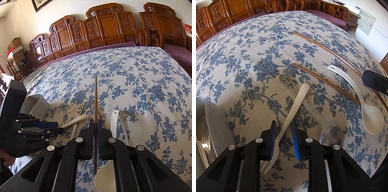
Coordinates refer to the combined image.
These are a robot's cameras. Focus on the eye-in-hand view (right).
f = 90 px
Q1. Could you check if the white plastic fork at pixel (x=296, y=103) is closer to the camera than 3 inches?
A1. nope

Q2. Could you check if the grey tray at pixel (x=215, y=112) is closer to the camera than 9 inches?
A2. yep

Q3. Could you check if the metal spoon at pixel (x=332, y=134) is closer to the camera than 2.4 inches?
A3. nope

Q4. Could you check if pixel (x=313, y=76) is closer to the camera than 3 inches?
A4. nope

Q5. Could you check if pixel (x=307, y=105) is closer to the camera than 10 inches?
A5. yep

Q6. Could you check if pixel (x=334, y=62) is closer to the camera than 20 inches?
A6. yep

